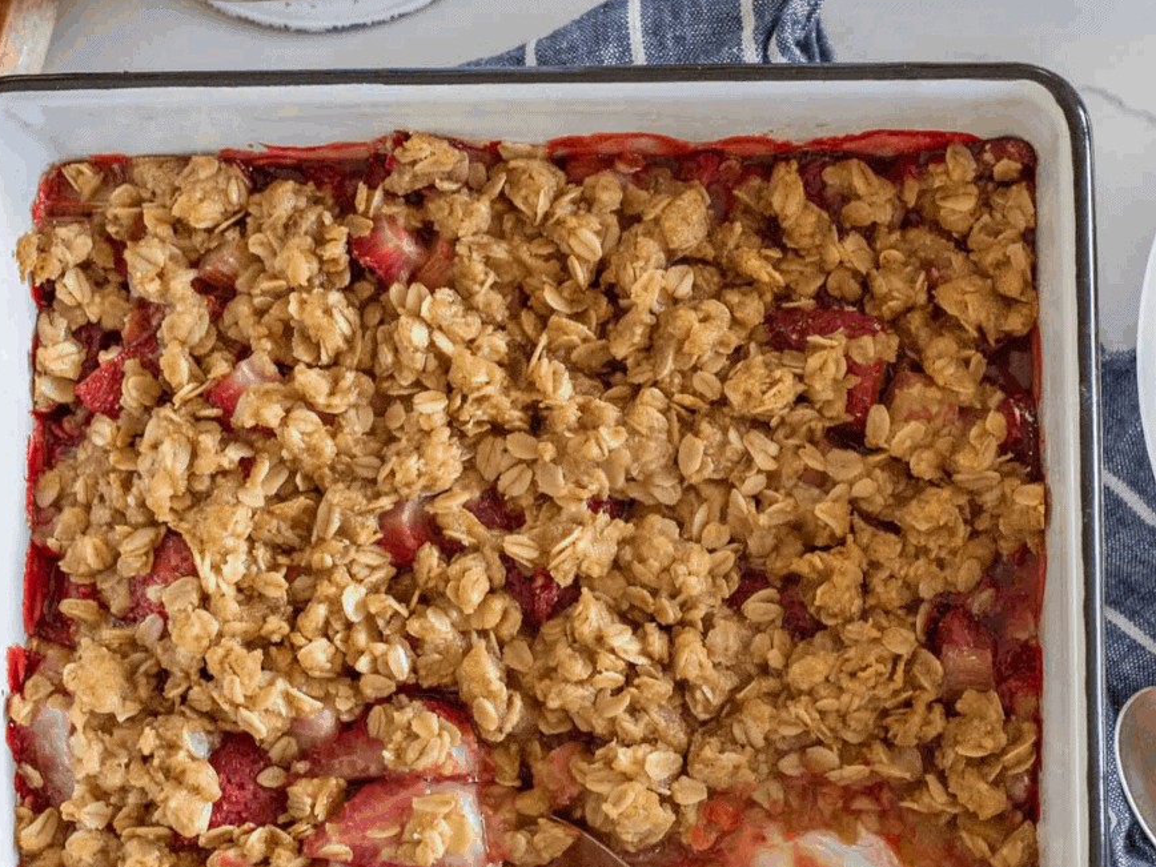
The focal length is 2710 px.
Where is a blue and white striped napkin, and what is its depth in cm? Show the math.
Pixel: (698, 23)
Edges: (478, 59), (822, 3)
Apparent size = √((822 − 478)² + (59 − 3)²) = 349 px
Physical size ≈ 7.5 cm
Distance = focal length × physical size / apparent size = 2710 × 7.5 / 349 = 58.2 cm
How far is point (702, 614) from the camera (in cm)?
54.7
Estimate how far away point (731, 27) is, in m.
0.584
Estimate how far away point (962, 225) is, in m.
0.549
